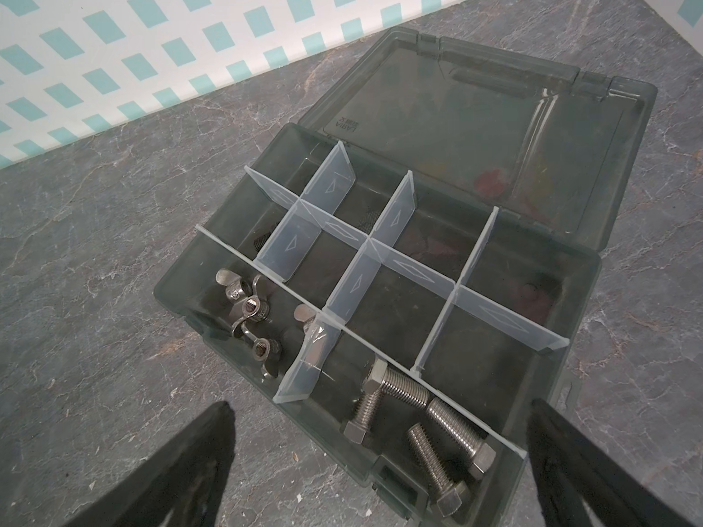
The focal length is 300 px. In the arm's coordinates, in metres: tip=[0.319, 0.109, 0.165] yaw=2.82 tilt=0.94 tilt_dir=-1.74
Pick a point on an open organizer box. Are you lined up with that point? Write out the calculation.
Open organizer box: at (174, 292)
Spot straight below the gripper: (417, 415)
Error right in the image ≈ -0.208 m
Error up in the image ≈ 0.094 m
Image right, in the arm's axes = (cos(yaw), sin(yaw)) = (cos(2.82), sin(2.82)) = (-0.949, 0.316)
Image up, in the arm's axes = (-sin(yaw), cos(yaw)) = (-0.316, -0.949)
Move = error right × image right + error up × image up = -0.208 × (-0.949, 0.316) + 0.094 × (-0.316, -0.949) = (0.168, -0.155) m
Target = tip + move = (0.319, 0.109) + (0.168, -0.155) = (0.487, -0.046) m
Length of the move = √(0.168² + (-0.155)²) = 0.229 m
Lined up (within 0.02 m)? 0.229 ≥ 0.02, so no
